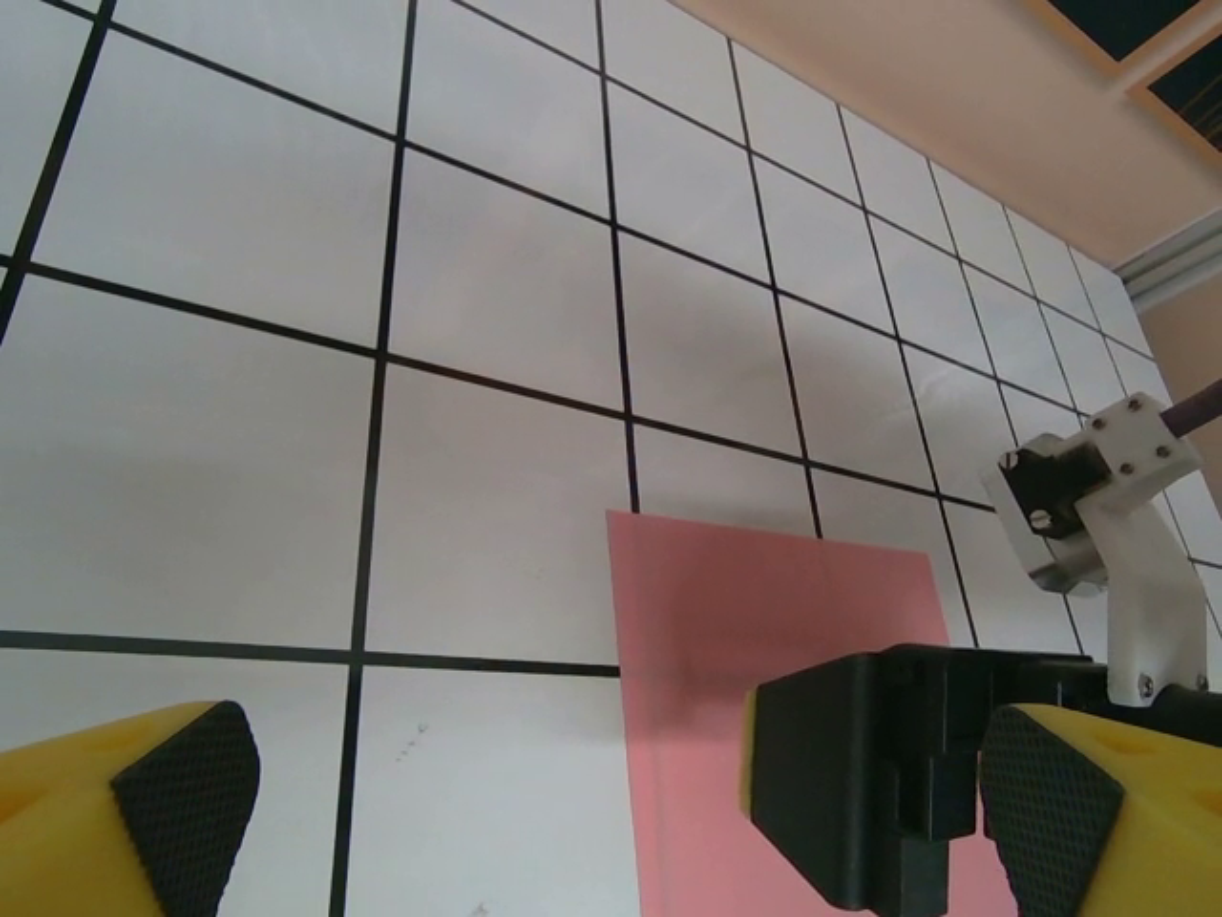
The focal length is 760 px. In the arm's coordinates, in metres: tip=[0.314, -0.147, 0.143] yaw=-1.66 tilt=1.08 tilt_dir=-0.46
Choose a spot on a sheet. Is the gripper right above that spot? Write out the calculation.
Sheet: pixel (745, 612)
Going straight down, the gripper lands at: (327, 808)
Gap right in the picture ≈ 0.148 m
Gap up in the picture ≈ 0.076 m
Picture right, in the arm's axes = (cos(yaw), sin(yaw)) = (cos(-1.66), sin(-1.66)) = (-0.089, -0.996)
Picture up, in the arm's axes = (-sin(yaw), cos(yaw)) = (0.996, -0.089)
Move = gap right * picture right + gap up * picture up = 0.148 * (-0.089, -0.996) + 0.076 * (0.996, -0.089) = (0.063, -0.154) m
Target = tip + move = (0.314, -0.147) + (0.063, -0.154) = (0.377, -0.301) m
Length of the move = sqrt(0.063^2 + (-0.154)^2) = 0.166 m
Lined up (within 0.02 m)? 0.166 >= 0.02, so no
